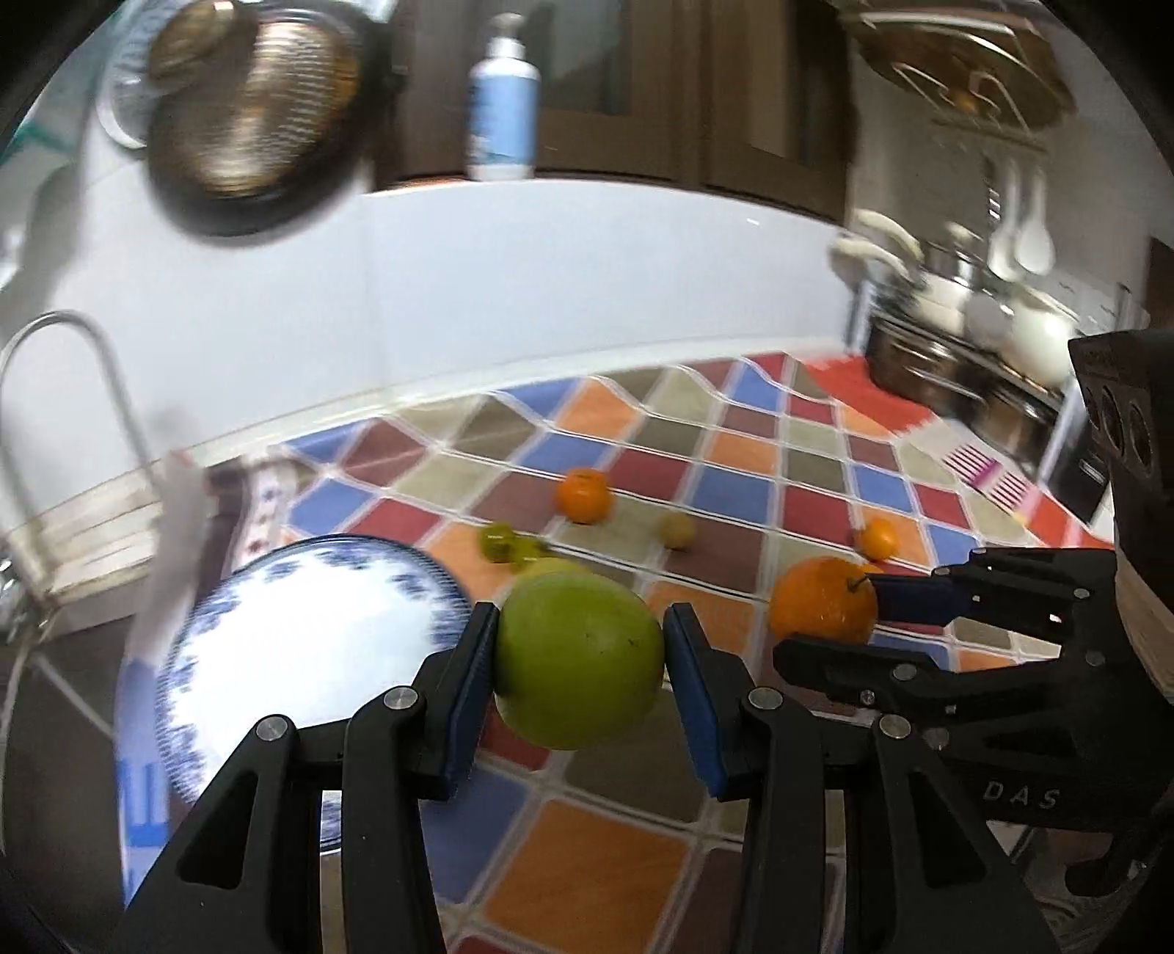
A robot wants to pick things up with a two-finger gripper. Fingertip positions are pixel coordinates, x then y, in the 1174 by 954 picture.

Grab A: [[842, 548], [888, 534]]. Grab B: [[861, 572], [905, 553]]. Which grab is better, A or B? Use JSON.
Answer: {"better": "A", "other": "slips"}

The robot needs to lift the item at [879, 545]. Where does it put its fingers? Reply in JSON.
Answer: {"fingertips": [[839, 543], [908, 557]]}

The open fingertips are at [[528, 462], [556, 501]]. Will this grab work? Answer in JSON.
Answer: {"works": false, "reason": "finger_hits_object"}

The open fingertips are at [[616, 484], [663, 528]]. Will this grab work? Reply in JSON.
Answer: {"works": false, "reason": "misses"}

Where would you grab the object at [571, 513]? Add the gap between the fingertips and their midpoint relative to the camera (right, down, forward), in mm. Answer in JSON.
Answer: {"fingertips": [[537, 507], [626, 500]], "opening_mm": 68, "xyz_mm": [1, 4, 338]}

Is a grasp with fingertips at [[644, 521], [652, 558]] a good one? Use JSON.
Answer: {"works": false, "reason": "slips"}

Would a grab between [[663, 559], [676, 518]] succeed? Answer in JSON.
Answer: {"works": true}

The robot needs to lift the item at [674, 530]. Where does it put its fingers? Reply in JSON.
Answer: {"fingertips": [[655, 522], [697, 557]]}

